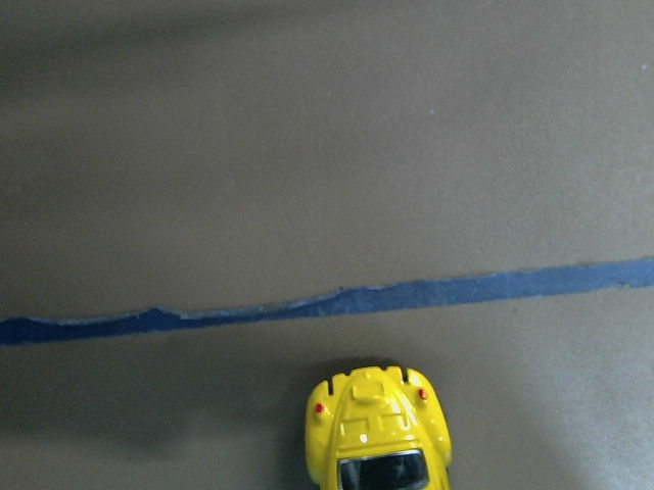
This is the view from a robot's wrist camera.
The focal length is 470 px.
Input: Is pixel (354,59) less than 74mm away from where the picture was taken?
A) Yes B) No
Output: B) No
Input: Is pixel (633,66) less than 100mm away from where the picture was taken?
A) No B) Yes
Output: A) No
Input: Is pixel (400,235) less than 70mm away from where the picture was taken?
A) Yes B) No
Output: B) No
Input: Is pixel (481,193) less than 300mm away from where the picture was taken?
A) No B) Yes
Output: B) Yes
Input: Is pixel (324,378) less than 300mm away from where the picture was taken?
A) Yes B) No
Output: A) Yes
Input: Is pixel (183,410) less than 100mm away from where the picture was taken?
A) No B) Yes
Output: A) No
